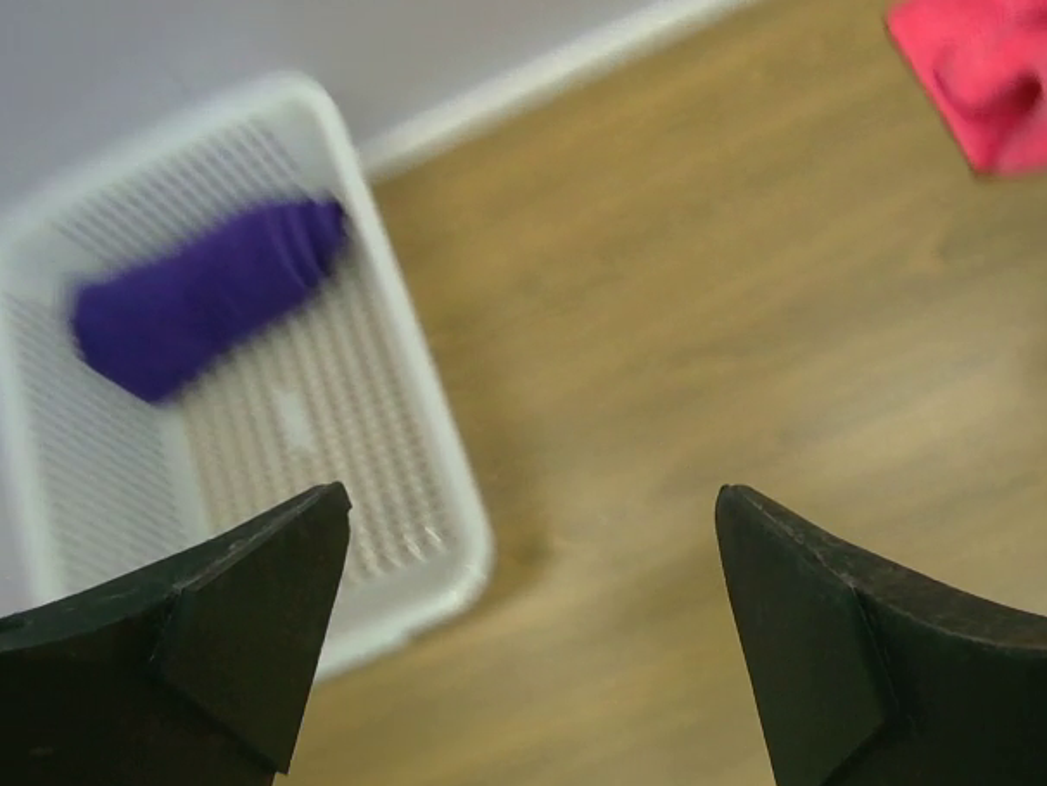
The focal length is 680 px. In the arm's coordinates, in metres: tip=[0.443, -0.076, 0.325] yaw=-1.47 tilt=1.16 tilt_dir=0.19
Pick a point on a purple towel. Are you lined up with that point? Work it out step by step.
Purple towel: pixel (151, 327)
Where the gripper would land if lowered straight down: (640, 569)
Gap right in the picture ≈ -0.323 m
Gap up in the picture ≈ 0.161 m
Picture right, in the arm's axes = (cos(yaw), sin(yaw)) = (cos(-1.47), sin(-1.47)) = (0.101, -0.995)
Picture up, in the arm's axes = (-sin(yaw), cos(yaw)) = (0.995, 0.101)
Move = gap right × picture right + gap up × picture up = -0.323 × (0.101, -0.995) + 0.161 × (0.995, 0.101) = (0.128, 0.338) m
Goal = tip + move = (0.443, -0.076) + (0.128, 0.338) = (0.571, 0.262) m
Distance to move = √(0.128² + 0.338²) = 0.361 m
Lined up (within 0.02 m)? 0.361 ≥ 0.02, so no
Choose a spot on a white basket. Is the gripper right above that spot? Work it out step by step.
White basket: pixel (116, 482)
Where the gripper would land if lowered straight down: (640, 569)
Gap right in the picture ≈ -0.356 m
Gap up in the picture ≈ 0.059 m
Picture right, in the arm's axes = (cos(yaw), sin(yaw)) = (cos(-1.47), sin(-1.47)) = (0.101, -0.995)
Picture up, in the arm's axes = (-sin(yaw), cos(yaw)) = (0.995, 0.101)
Move = gap right × picture right + gap up × picture up = -0.356 × (0.101, -0.995) + 0.059 × (0.995, 0.101) = (0.023, 0.360) m
Goal = tip + move = (0.443, -0.076) + (0.023, 0.360) = (0.466, 0.284) m
Distance to move = √(0.023² + 0.360²) = 0.361 m
Lined up (within 0.02 m)? 0.361 ≥ 0.02, so no
